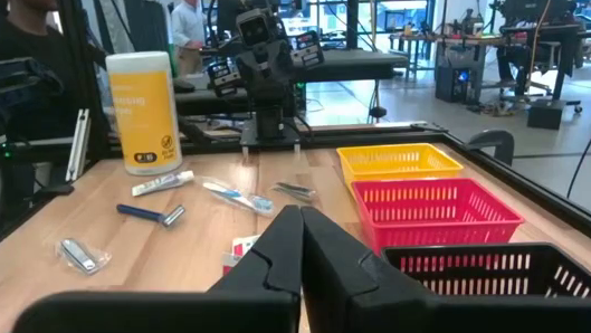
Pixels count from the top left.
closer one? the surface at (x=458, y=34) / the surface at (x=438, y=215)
surface at (x=438, y=215)
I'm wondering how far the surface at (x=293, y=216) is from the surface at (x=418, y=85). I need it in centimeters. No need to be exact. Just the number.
552
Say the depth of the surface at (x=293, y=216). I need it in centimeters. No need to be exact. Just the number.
10
